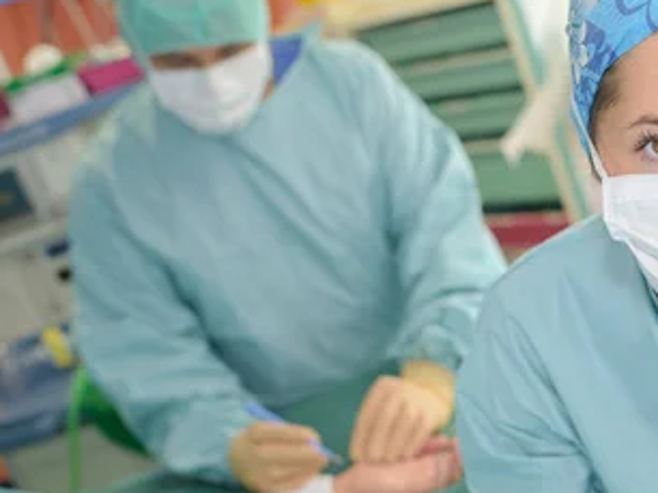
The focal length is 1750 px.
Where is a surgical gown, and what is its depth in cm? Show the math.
Location: (274, 255)
Edge pixels: (80, 349), (463, 156)
Size in the image = √((463 − 80)² + (349 − 156)²) = 429 px
Real size ≈ 46.5 cm
Depth = focal length × real size / size in the image = 1750 × 46.5 / 429 = 189.7 cm
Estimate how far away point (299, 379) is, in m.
1.959
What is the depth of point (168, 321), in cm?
189.3
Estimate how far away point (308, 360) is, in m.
1.939
